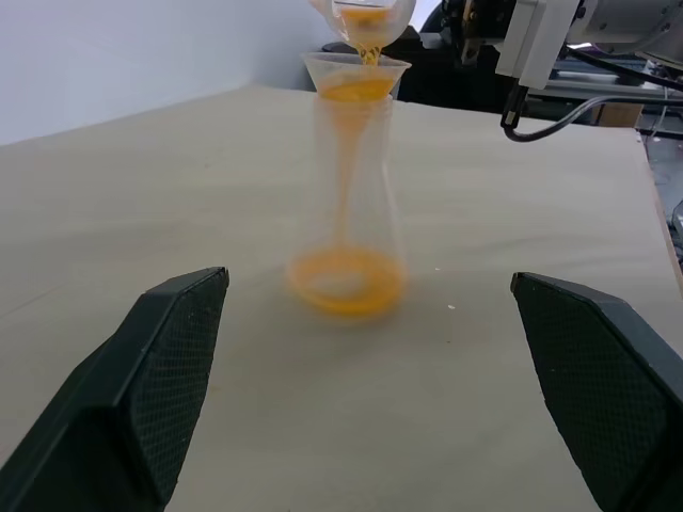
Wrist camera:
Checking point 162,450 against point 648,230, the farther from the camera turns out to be point 648,230.
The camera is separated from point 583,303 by 7.6 cm.
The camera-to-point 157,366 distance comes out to 6.4 cm.
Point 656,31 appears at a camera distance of 25.9 cm.
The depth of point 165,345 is 6.7 cm.
